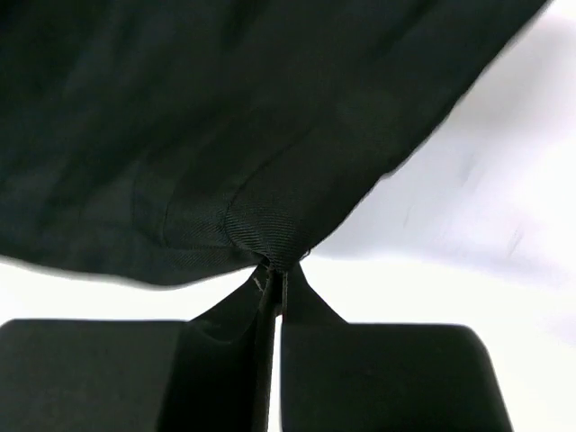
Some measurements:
Question: Tell me how far into the scene the spot at (560, 393) sits, measured from the camera.
Answer: Close to 14.4 inches.

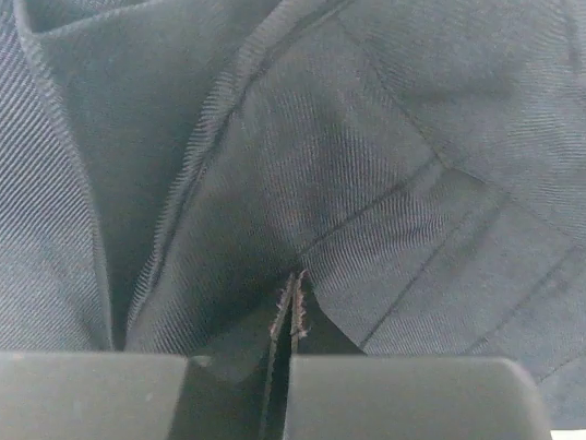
Question: Tell me how far into the scene the spot at (237, 73) sits, measured from the camera.
Answer: Close to 4.4 inches.

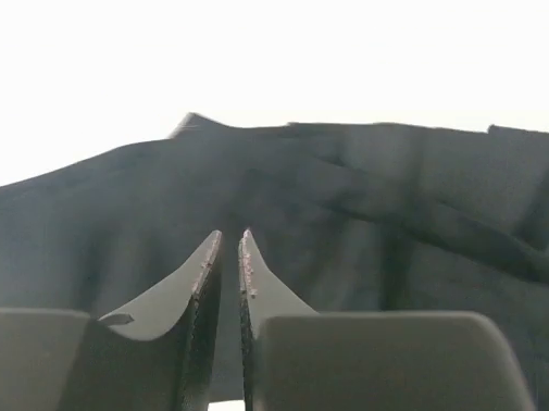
Question: Tell me how far into the scene the spot at (17, 8) sits, measured from the camera.
Answer: Close to 9.2 inches.

